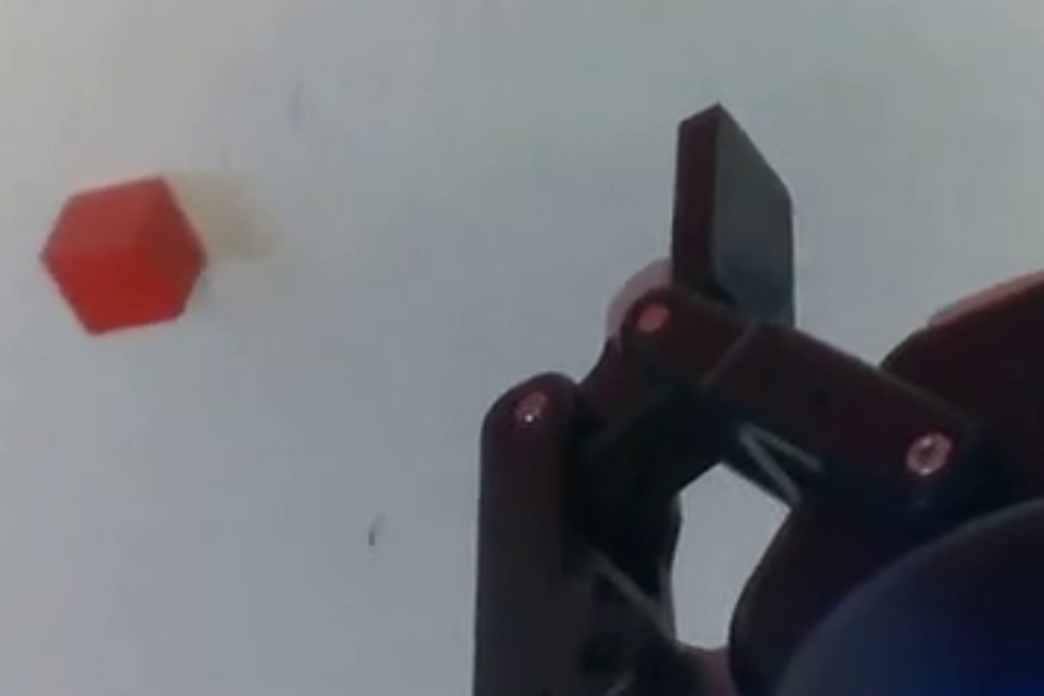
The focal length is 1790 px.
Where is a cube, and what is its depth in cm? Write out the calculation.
Location: (122, 258)
Edge pixels: (88, 191), (160, 320)
Apparent size = √((160 − 88)² + (320 − 191)²) = 148 px
True size ≈ 4.2 cm
Depth = focal length × true size ÷ apparent size = 1790 × 4.2 ÷ 148 = 50.8 cm
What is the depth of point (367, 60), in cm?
48.4
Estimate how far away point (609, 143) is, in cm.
50.3
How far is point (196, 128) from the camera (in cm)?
49.6
